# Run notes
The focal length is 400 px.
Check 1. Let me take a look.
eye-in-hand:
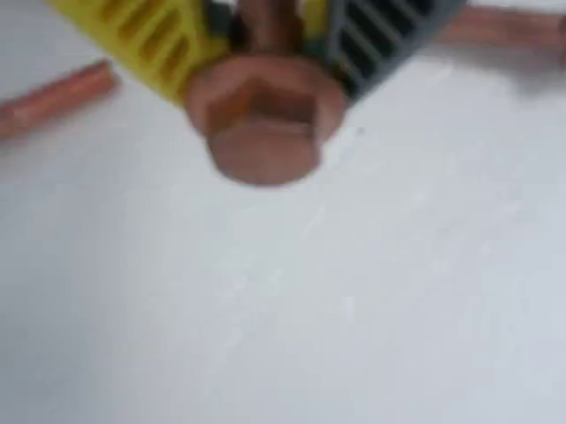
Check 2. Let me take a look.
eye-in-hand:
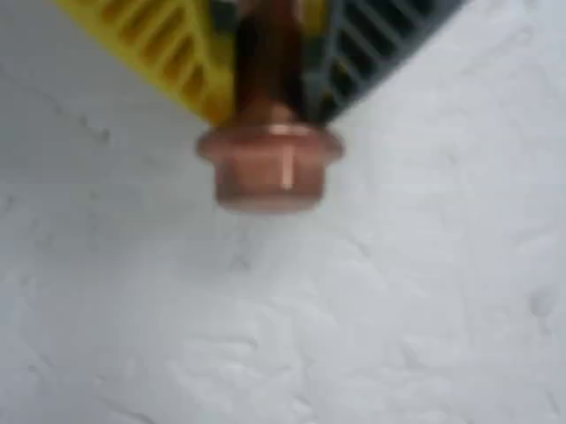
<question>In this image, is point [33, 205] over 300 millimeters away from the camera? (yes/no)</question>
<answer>no</answer>
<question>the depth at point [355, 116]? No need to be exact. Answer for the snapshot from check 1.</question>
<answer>Its depth is about 222 millimeters.</answer>
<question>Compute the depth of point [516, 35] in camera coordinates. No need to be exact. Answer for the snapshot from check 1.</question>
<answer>Close to 208 millimeters.</answer>
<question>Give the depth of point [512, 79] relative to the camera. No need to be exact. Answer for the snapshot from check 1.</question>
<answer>That's 220 millimeters.</answer>
